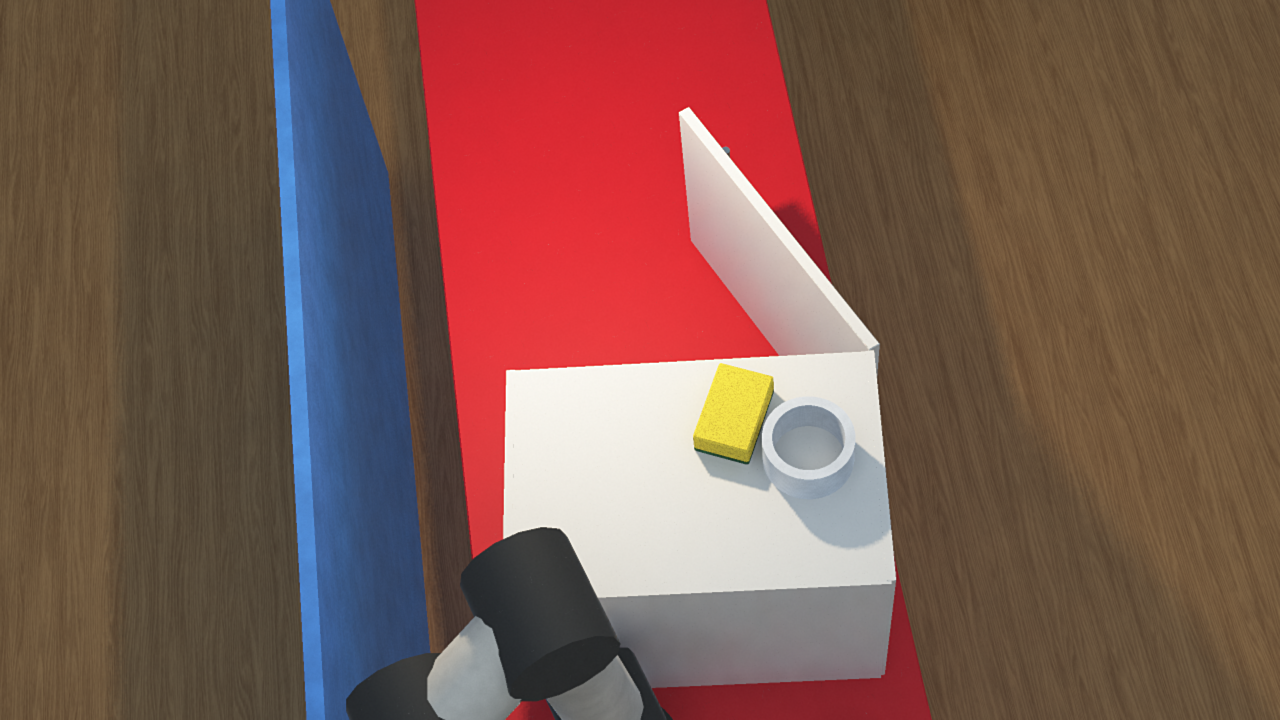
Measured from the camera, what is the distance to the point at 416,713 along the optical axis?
1.588 metres

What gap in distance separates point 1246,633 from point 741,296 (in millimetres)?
1058

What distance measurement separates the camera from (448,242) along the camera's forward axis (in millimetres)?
2439

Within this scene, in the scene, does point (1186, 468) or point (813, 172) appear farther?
point (813, 172)

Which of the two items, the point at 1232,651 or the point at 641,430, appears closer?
the point at 641,430

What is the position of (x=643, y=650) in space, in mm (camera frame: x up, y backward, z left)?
(-321, -2003, -4)

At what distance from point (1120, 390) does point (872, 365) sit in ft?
3.866

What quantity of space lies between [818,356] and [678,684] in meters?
0.424

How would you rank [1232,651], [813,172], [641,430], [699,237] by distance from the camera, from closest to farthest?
[641,430] → [699,237] → [1232,651] → [813,172]

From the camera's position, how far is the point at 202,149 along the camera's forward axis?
3.413 meters

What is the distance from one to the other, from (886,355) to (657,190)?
776 millimetres

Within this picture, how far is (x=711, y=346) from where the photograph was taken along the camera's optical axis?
7.640 ft

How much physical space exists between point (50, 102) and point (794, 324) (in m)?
1.917

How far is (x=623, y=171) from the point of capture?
2.474 m

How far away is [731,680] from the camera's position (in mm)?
2093

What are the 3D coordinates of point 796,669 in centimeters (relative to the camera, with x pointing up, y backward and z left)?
(-35.2, -206.5, -17.8)

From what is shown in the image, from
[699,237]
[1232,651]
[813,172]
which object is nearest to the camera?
[699,237]

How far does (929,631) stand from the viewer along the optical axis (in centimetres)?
283.8

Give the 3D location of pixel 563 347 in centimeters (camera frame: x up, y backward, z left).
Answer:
(1.6, -234.5, 9.9)

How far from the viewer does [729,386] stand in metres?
1.939

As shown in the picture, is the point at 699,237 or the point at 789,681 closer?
the point at 789,681

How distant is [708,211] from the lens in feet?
7.433

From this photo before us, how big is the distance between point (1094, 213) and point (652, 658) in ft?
5.007
